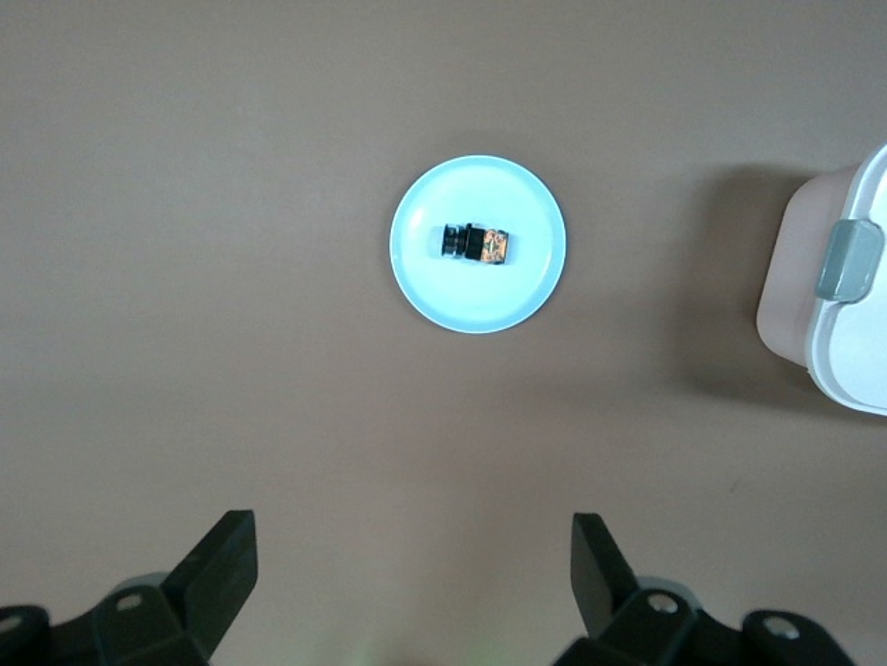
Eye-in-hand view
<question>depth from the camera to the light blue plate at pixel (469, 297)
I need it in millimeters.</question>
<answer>Roughly 592 millimeters from the viewpoint.</answer>
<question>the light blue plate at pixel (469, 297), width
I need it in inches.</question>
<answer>7.3 inches or so.</answer>
